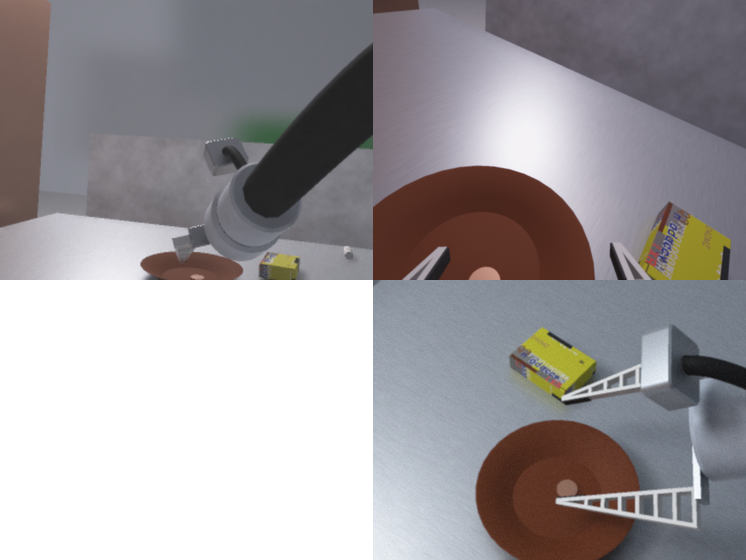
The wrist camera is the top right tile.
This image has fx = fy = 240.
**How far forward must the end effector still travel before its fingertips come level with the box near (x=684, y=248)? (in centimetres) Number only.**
3.6

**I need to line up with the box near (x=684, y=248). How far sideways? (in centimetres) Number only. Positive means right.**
+11.0

